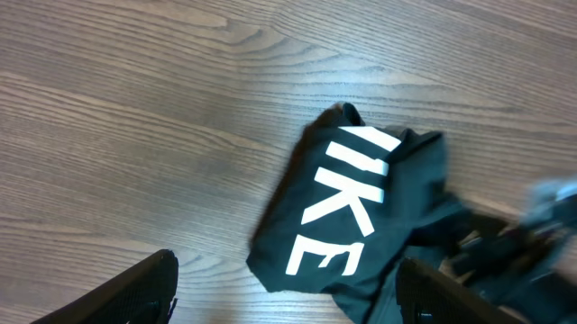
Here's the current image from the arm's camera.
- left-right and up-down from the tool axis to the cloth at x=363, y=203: Right by 8 centimeters, down by 11 centimeters
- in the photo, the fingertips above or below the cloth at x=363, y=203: Below
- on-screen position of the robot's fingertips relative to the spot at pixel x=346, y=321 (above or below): Above
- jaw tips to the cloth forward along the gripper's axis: 21 centimeters
